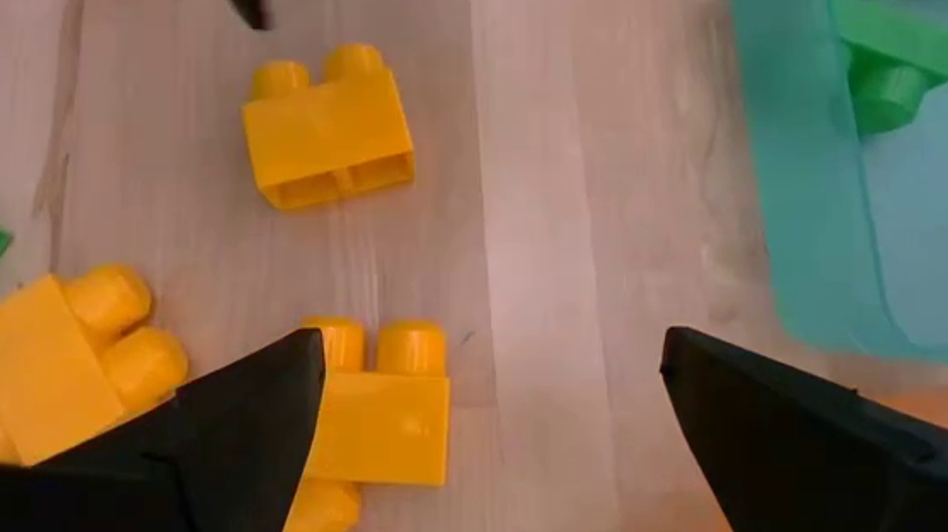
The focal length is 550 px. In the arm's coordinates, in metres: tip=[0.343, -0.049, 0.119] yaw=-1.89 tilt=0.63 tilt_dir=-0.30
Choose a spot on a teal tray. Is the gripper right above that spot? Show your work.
Teal tray: at (849, 237)
Where the gripper would land: (475, 378)
Offset right in the picture ≈ 0.127 m
Offset up in the picture ≈ 0.044 m
Picture right, in the arm's axes = (cos(yaw), sin(yaw)) = (cos(-1.89), sin(-1.89)) = (-0.314, -0.949)
Picture up, in the arm's axes = (-sin(yaw), cos(yaw)) = (0.949, -0.314)
Move = offset right × picture right + offset up × picture up = 0.127 × (-0.314, -0.949) + 0.044 × (0.949, -0.314) = (0.002, -0.134) m
New position = tip + move = (0.343, -0.049) + (0.002, -0.134) = (0.345, -0.183) m
Length of the move = √(0.002² + (-0.134)²) = 0.134 m
Lined up (within 0.02 m)? 0.134 ≥ 0.02, so no
